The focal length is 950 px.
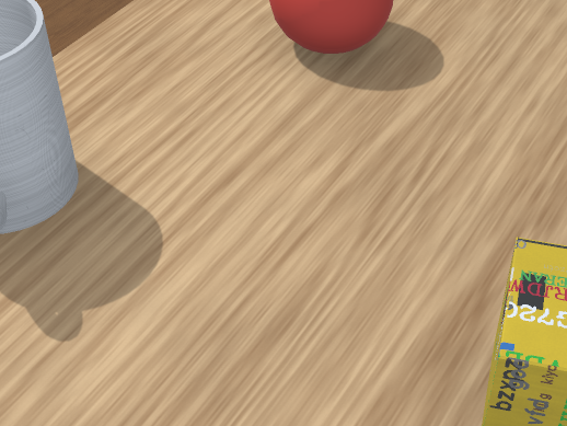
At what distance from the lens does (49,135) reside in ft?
1.57

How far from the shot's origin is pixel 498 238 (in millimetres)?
482

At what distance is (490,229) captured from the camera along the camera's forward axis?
0.49 m

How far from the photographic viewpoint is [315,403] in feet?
1.34

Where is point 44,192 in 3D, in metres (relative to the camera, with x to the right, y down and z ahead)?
(-0.122, -0.010, 0.489)

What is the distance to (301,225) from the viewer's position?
19.38 inches

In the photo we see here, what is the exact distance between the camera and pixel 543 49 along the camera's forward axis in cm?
61.1

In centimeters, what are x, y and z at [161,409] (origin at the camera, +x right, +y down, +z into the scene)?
(-5.3, 8.4, 40.8)

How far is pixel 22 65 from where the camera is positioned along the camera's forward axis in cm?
44.3

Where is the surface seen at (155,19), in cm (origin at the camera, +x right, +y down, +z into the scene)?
(-8.5, -13.0, 64.5)

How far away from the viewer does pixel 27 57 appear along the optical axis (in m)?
0.45

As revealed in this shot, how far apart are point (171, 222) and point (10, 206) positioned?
0.263ft

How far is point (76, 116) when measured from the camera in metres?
0.56
